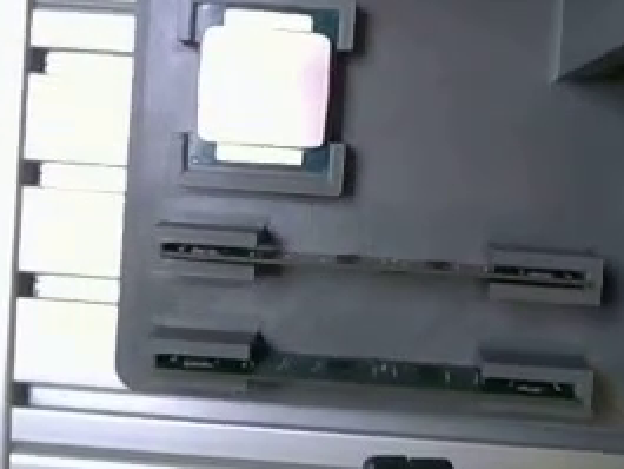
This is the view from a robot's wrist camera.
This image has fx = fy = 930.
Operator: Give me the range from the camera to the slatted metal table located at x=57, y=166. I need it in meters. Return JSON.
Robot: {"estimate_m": 0.335}
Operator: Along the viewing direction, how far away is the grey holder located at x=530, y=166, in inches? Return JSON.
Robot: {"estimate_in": 12.3}
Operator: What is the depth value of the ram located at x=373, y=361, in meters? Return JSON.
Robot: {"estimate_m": 0.315}
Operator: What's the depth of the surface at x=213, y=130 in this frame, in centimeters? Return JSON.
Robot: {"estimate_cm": 30.4}
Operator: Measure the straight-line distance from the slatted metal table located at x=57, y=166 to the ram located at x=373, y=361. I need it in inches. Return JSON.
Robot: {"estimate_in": 5.2}
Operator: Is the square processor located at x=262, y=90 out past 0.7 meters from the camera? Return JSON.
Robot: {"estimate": false}
